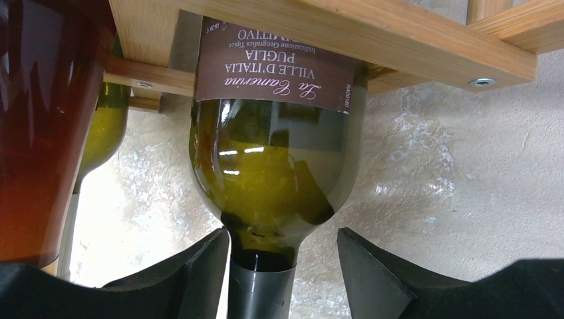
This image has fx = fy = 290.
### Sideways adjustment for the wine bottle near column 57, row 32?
Left: 2.8 in

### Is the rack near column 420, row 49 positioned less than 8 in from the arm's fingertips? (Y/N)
Y

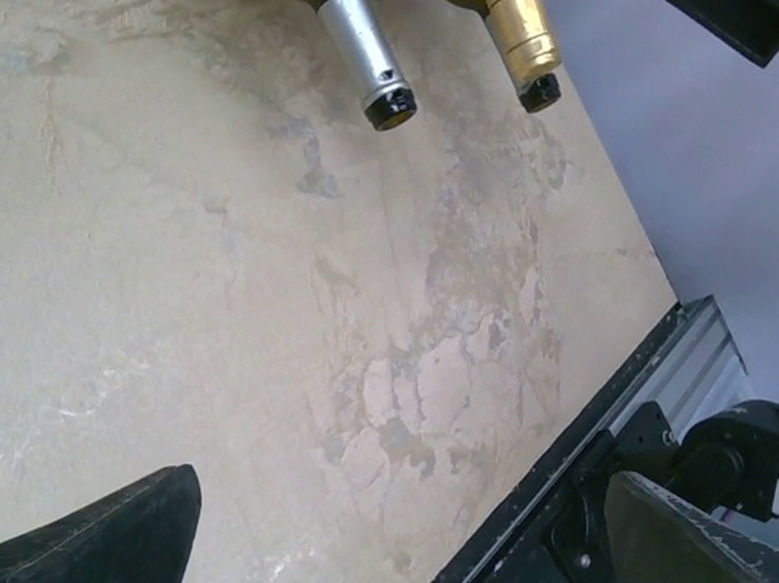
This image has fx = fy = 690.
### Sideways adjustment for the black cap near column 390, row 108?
Left: 0.7 in

